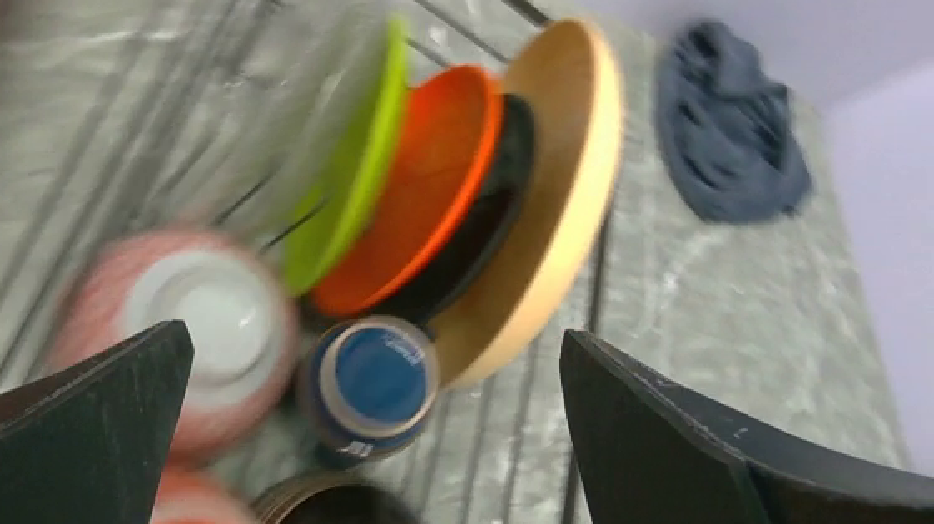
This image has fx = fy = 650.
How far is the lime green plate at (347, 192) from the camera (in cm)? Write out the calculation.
Actual span: about 11.7 cm
Opposite edges: (293, 293), (407, 63)
Apparent span = sqrt((407 - 293)^2 + (293 - 63)^2) = 257 px
Distance = focal length * actual span / apparent span = 650 * 11.7 / 257 = 29.6 cm
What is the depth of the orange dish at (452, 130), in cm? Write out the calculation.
Actual span: about 13.7 cm
Opposite edges: (360, 311), (482, 68)
Apparent span = sqrt((482 - 360)^2 + (311 - 68)^2) = 272 px
Distance = focal length * actual span / apparent span = 650 * 13.7 / 272 = 32.7 cm
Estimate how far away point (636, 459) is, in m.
0.101
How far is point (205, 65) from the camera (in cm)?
39.5
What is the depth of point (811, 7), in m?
0.663
